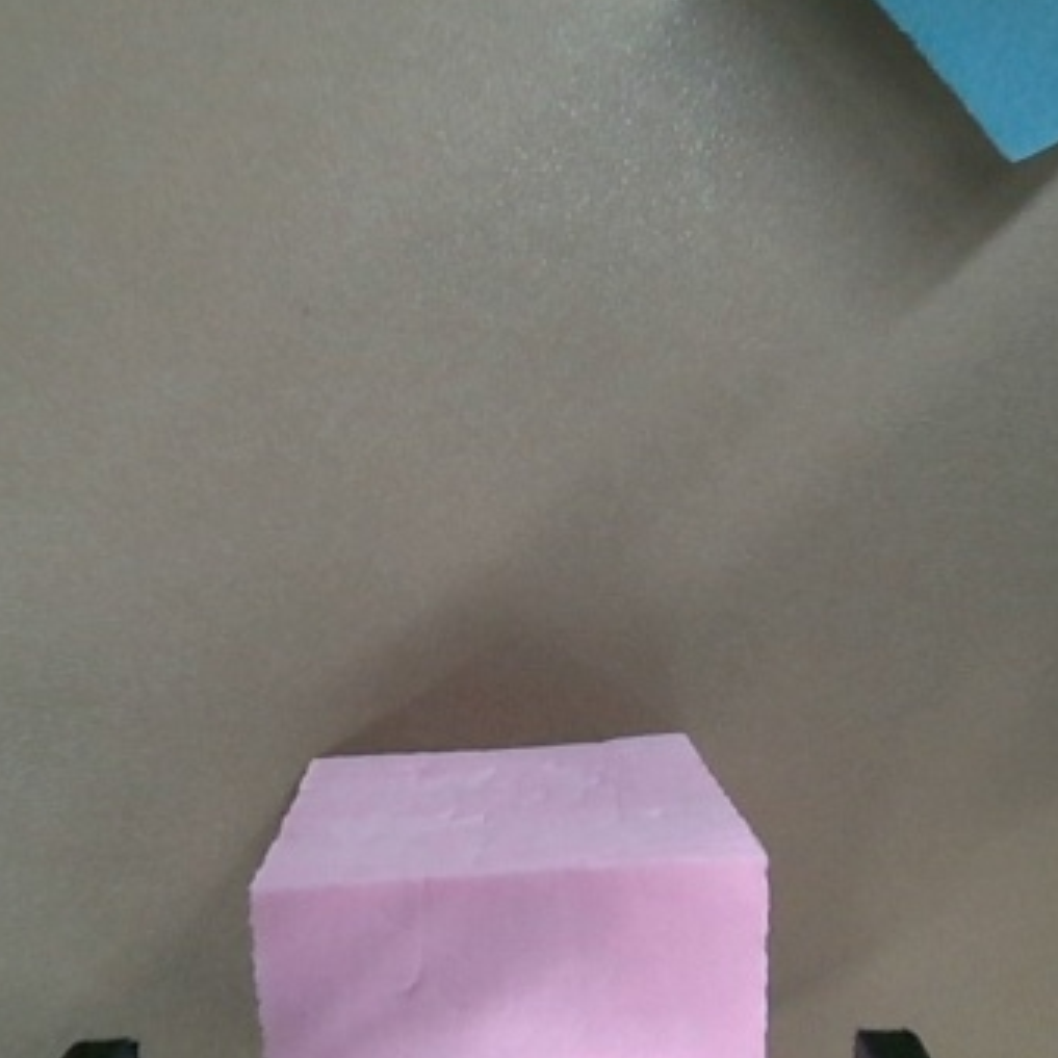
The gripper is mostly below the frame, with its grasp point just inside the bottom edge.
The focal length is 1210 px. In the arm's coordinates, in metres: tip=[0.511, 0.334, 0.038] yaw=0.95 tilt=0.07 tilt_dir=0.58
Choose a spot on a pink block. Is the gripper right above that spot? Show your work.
Pink block: at (513, 937)
Going straight down, the gripper lands at: (499, 1053)
Error right in the image ≈ 0.002 m
Error up in the image ≈ 0.023 m
Image right, in the arm's axes = (cos(yaw), sin(yaw)) = (cos(0.95), sin(0.95)) = (0.582, 0.813)
Image up, in the arm's axes = (-sin(yaw), cos(yaw)) = (-0.813, 0.582)
Move = error right × image right + error up × image up = 0.002 × (0.582, 0.813) + 0.023 × (-0.813, 0.582) = (-0.018, 0.015) m
Goal = tip + move = (0.511, 0.334) + (-0.018, 0.015) = (0.493, 0.349) m
Length of the move = √((-0.018)² + 0.015²) = 0.023 m
Lined up (within 0.02 m)? 0.023 ≥ 0.02, so no
